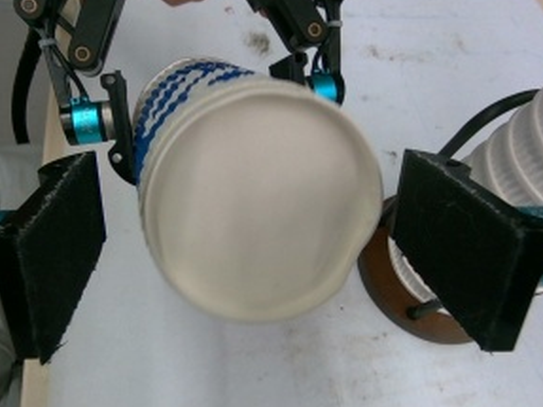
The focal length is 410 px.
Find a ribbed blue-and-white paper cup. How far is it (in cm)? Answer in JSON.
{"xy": [258, 171], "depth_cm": 10.8}
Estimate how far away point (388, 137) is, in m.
0.34
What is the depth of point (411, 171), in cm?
10.2
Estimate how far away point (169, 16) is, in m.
0.39
